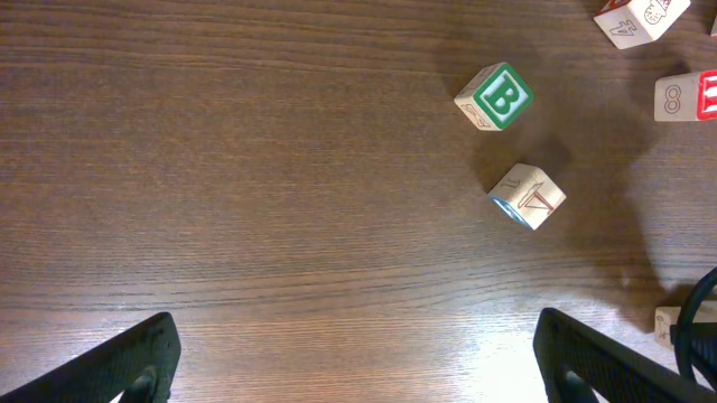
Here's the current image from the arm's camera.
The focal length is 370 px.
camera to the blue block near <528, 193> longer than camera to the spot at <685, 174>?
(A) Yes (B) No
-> (B)
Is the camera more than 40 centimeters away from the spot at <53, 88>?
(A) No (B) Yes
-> (A)
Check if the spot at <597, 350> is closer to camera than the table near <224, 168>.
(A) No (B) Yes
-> (B)
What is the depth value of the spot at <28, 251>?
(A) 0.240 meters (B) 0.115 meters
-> (A)
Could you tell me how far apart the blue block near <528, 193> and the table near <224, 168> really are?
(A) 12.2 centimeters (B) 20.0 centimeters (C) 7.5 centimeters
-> (B)
